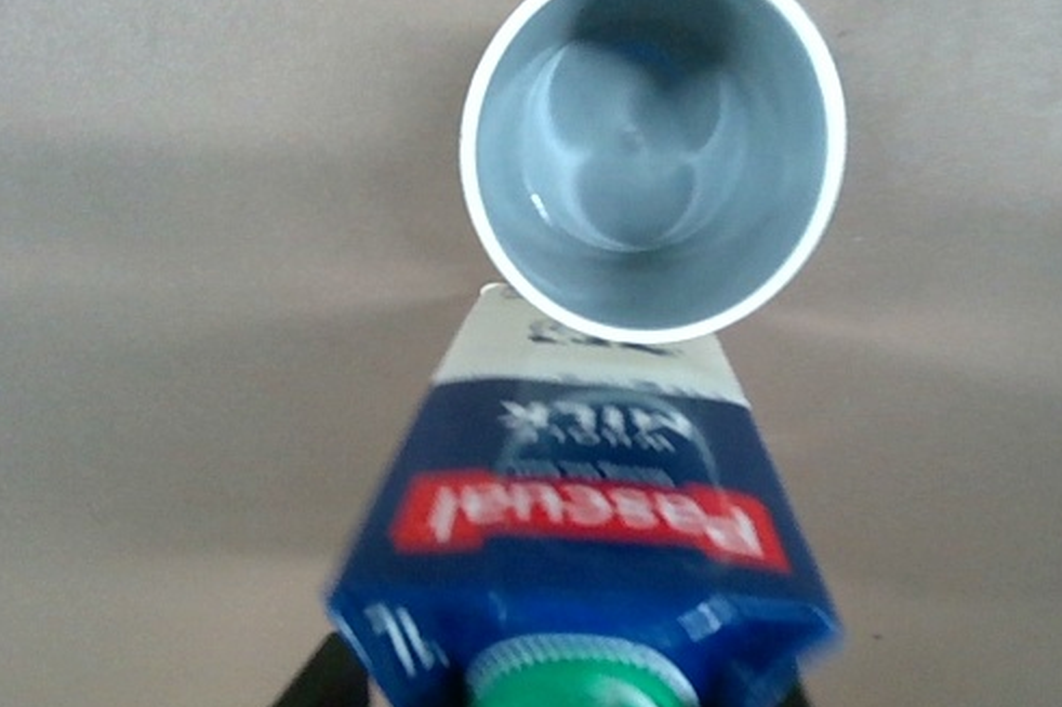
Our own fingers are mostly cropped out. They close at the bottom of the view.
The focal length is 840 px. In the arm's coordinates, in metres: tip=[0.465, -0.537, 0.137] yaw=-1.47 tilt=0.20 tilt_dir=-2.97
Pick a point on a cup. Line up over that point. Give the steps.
Cup: at (656, 113)
Spot straight below the gripper: (572, 445)
Offset right in the image ~ 0.029 m
Offset up in the image ~ 0.112 m
Image right, in the arm's axes = (cos(yaw), sin(yaw)) = (cos(-1.47), sin(-1.47)) = (0.101, -0.995)
Image up, in the arm's axes = (-sin(yaw), cos(yaw)) = (0.995, 0.101)
Move = offset right * image right + offset up * image up = 0.029 * (0.101, -0.995) + 0.112 * (0.995, 0.101) = (0.114, -0.018) m
Goal = tip + move = (0.465, -0.537) + (0.114, -0.018) = (0.579, -0.555) m
Length of the move = sqrt(0.114**2 + (-0.018)**2) = 0.115 m
Lined up before moving (within 0.02 m)? 0.115 >= 0.02, so no
